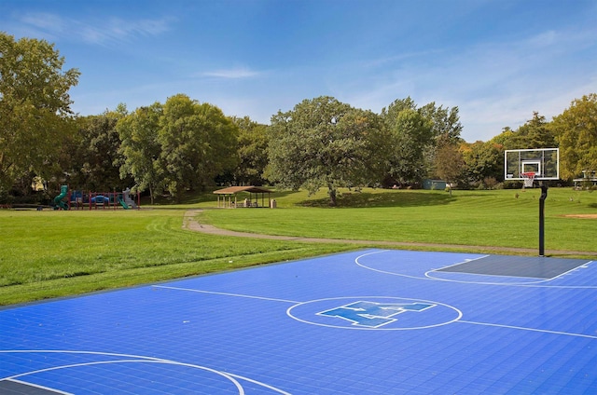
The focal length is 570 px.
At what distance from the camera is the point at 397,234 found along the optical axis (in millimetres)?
22797

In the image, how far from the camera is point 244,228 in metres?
25.6

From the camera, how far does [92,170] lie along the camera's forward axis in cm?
7200

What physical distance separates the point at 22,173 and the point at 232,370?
58.9m

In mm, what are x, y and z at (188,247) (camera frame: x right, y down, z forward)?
(-3551, 1617, 18422)

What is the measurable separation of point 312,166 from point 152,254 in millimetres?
41647

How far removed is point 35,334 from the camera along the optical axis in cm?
759

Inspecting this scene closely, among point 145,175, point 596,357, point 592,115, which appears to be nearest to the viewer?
point 596,357

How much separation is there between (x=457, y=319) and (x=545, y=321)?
1.20 m

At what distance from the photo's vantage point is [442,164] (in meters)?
67.8

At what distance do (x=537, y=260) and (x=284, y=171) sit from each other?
44.4 metres

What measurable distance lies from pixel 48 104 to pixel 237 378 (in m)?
58.6

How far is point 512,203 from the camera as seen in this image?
53.5 metres

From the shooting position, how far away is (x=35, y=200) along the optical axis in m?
66.4

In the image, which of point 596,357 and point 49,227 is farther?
point 49,227

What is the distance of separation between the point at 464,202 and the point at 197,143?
31.3 meters

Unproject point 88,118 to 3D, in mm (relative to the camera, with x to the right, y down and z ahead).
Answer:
(-28047, -10510, 75812)

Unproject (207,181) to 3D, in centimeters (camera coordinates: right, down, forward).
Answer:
(-1198, -215, 7488)

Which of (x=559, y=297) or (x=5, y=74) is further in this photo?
(x=5, y=74)

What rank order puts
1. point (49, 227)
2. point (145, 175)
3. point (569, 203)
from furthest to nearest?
point (145, 175) → point (569, 203) → point (49, 227)

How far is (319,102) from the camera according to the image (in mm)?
60844

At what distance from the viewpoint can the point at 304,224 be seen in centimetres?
2856
